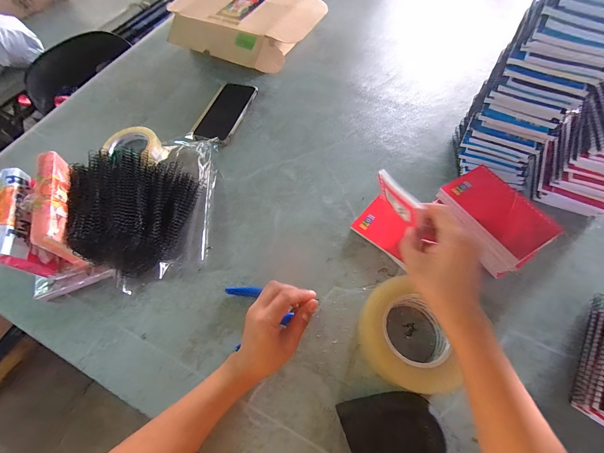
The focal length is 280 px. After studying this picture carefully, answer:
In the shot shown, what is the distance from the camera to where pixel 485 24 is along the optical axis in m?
0.69

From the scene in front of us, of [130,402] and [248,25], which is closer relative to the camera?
[130,402]

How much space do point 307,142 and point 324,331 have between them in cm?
35.2

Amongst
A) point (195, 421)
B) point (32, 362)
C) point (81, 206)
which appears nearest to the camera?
point (195, 421)

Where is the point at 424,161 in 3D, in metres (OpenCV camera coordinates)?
(0.224, -0.119, 0.513)

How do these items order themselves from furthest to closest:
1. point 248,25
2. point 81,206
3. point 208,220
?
point 248,25
point 208,220
point 81,206

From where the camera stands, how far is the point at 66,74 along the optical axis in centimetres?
101.9

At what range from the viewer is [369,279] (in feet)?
1.35

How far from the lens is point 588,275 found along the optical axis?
39.9 cm

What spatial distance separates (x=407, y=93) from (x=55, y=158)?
2.162 feet

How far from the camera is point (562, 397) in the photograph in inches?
13.17

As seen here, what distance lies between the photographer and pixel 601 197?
0.41 meters

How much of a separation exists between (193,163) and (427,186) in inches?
17.10

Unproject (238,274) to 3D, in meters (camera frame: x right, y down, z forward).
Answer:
(-0.098, 0.073, 0.428)

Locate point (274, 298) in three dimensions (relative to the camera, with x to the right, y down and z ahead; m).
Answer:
(-0.031, 0.082, 0.318)

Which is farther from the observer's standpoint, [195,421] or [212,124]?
[212,124]

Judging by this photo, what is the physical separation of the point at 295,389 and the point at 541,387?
296mm

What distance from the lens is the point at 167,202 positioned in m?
0.47

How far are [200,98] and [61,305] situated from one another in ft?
1.65

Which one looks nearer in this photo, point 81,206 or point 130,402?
point 130,402

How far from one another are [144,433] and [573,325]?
53.6 cm

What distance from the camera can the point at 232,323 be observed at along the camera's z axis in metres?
0.40

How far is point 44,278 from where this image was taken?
42.8 cm
